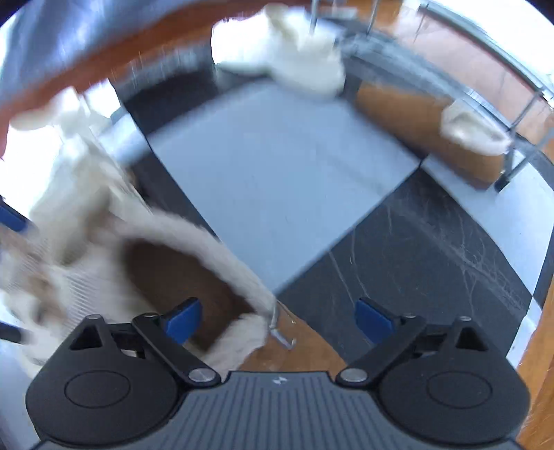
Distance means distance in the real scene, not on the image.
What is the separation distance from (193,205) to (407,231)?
0.814ft

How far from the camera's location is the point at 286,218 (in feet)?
0.903

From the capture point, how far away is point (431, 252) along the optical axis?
0.879 feet

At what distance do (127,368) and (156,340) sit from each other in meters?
0.018

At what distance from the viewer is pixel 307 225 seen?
0.273 metres

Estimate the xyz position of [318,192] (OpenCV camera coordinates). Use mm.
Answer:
(47, -51, 289)

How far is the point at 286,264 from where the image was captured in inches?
10.11

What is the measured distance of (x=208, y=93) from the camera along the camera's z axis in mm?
351

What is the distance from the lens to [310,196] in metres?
0.287

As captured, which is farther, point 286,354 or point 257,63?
point 257,63

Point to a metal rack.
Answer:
[519, 114]

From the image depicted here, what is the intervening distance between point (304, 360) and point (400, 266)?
0.144 metres

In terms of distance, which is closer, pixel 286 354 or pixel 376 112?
pixel 286 354

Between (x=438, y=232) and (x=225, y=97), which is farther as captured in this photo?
(x=225, y=97)

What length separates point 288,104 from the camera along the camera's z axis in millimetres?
344

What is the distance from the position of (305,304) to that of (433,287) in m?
0.153

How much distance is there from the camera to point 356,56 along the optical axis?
0.420 m

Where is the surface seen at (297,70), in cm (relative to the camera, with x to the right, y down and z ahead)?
(3.2, -25.7, 33.4)
